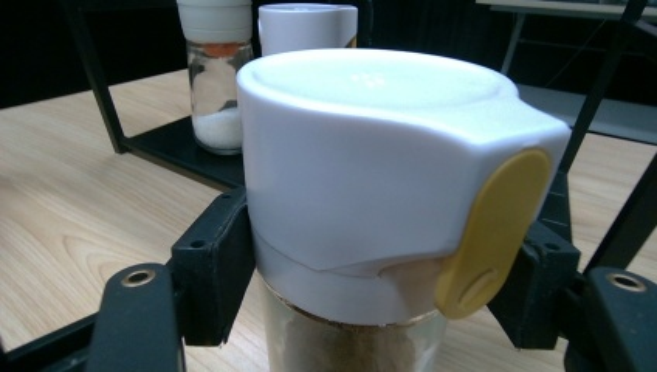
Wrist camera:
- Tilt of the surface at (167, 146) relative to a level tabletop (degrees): 4
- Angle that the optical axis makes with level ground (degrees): 31
